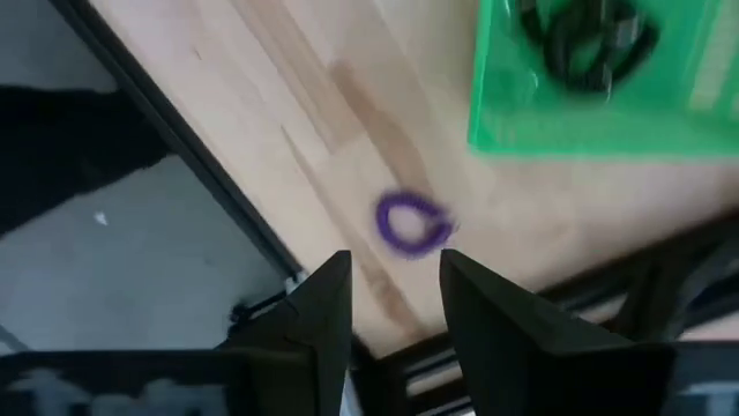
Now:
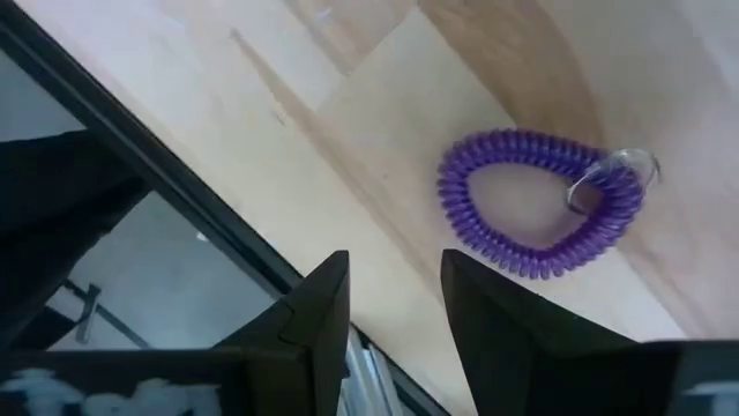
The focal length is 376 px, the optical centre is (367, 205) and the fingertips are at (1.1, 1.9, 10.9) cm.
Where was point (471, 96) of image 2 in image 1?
[386, 176]
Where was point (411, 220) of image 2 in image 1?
[351, 223]
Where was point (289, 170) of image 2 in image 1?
[294, 193]
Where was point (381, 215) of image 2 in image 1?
[340, 221]
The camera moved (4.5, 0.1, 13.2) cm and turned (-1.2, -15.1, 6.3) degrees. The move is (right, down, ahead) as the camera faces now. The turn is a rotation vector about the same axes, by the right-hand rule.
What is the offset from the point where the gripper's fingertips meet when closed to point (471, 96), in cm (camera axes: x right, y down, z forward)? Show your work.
In image 1: (386, 176)
Lens distortion: small
Without the rotation = (386, 176) rotated by (1.2, 15.1, -6.3) degrees = (485, 159)
Shift in y = 159 - 96 = 63 px
Pixels from centre = 159 - 205 = -46 px
Depth = (focal length · move down - pixels from centre · move ahead) / shift = (376 · 0.1 - (-46) · 13.2) / 63 = (37.6 - (-607.2)) / 63 = 644.8 / 63 = 10.2 cm
Right of the camera = (x - centre x) · depth / focal length = (471 - 367) · 10.2 / 376 = 2.8 cm
Down from the camera = (y - centre y) · depth / focal length = (96 - 205) · 10.2 / 376 = -3.0 cm
From the fingertips = (right, down, depth) - fingertips = (2.8, -3.0, 10.2) - (1.1, 1.9, 10.9) = (1.7, -4.9, -0.7) cm
Between the fingers? no
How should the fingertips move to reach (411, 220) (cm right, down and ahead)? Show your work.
In image 1: (351, 223)
Lens distortion: small
Without the rotation = (351, 223) rotated by (1.2, 15.1, -6.3) degrees = (453, 212)
Shift in x = 453 - 411 = 42 px
Pixels from centre = 453 - 367 = 86 px
Depth = (focal length · move right - pixels from centre · move ahead) / shift = (376 · 4.5 - 86 · 13.2) / 42 = (1692 - 1135.2) / 42 = 556.8 / 42 = 13.3 cm
Right of the camera = (x - centre x) · depth / focal length = (411 - 367) · 13.3 / 376 = 1.6 cm
Down from the camera = (y - centre y) · depth / focal length = (220 - 205) · 13.3 / 376 = 0.5 cm
From the fingertips = (right, down, depth) - fingertips = (1.6, 0.5, 13.3) - (1.1, 1.9, 10.9) = (0.5, -1.4, 2.4) cm
Between the fingers? no
